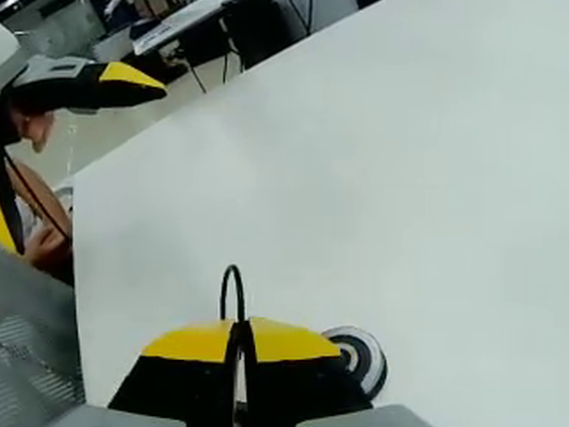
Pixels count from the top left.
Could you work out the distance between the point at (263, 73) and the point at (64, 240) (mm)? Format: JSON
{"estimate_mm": 501}
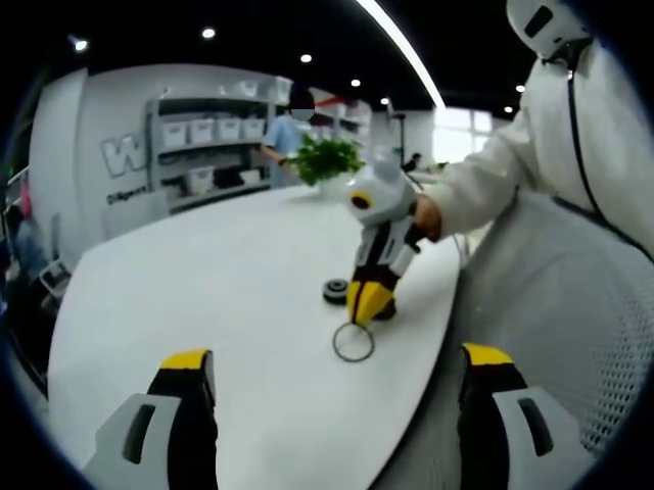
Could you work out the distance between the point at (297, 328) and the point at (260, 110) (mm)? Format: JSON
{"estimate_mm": 3042}
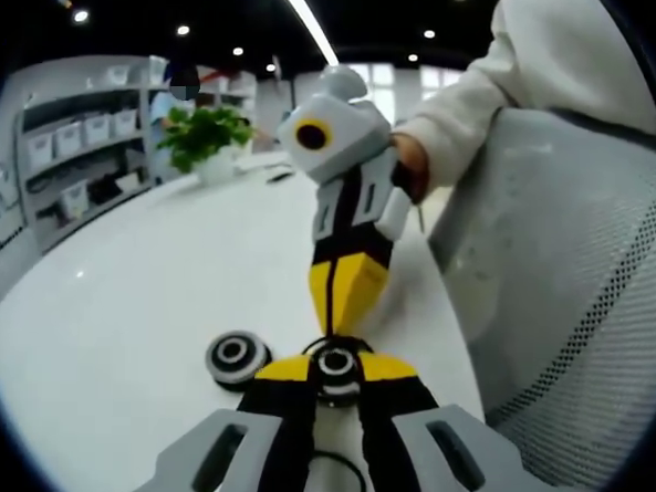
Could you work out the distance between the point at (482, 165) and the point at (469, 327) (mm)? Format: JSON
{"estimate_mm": 182}
